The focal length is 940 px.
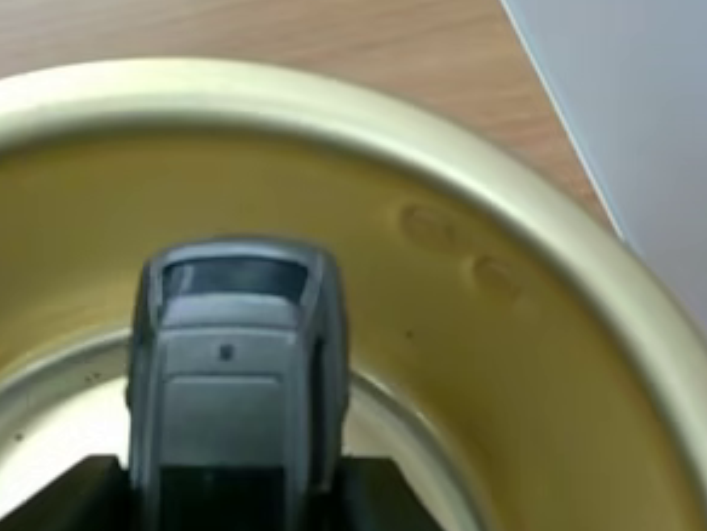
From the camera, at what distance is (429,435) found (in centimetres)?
19.1

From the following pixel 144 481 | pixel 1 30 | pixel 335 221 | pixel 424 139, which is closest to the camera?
pixel 144 481

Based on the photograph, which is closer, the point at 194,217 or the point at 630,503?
the point at 630,503

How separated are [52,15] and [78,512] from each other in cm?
16.0

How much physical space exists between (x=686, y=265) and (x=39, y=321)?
13.4 centimetres

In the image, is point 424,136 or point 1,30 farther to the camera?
point 1,30

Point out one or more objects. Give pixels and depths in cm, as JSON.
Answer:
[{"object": "small grey toy car", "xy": [233, 481], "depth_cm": 10.5}, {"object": "pot", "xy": [577, 374], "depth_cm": 14.5}]

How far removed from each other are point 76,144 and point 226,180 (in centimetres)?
2.5

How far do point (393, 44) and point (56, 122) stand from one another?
0.12 meters

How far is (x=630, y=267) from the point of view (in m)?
0.13

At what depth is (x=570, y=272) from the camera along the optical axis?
0.441 feet

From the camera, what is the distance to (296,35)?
23.2 centimetres

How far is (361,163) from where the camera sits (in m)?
0.14

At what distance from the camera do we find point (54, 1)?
8.90 inches

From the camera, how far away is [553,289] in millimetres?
138

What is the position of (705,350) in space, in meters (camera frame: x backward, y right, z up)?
(-0.131, 0.049, -0.012)

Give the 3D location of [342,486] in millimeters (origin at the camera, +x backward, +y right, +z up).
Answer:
(-107, -1, -25)

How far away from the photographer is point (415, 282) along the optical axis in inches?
6.50
